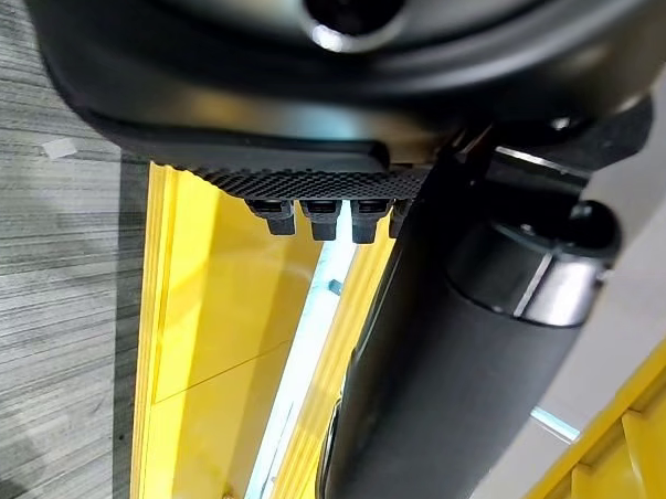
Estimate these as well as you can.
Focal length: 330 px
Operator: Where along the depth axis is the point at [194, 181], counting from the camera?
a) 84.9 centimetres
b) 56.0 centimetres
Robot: b
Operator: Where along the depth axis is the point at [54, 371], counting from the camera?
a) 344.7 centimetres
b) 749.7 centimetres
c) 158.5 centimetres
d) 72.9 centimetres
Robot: d
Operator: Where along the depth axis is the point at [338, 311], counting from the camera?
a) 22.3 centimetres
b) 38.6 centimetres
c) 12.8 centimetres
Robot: b
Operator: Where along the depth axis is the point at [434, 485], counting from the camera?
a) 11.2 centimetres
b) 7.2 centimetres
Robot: b
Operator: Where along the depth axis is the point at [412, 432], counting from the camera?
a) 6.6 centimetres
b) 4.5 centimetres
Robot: a
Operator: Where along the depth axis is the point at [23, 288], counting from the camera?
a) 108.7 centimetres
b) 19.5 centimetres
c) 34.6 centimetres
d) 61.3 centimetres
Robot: d
